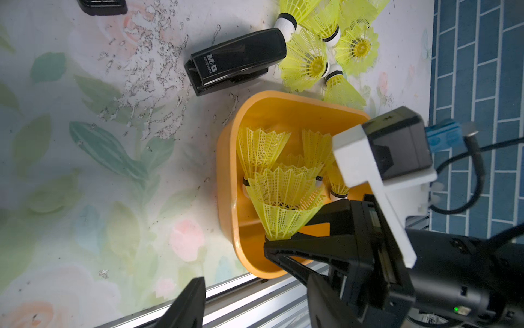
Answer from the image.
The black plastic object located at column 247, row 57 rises 0.045 metres from the work surface.
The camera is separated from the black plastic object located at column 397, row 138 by 0.102 metres.
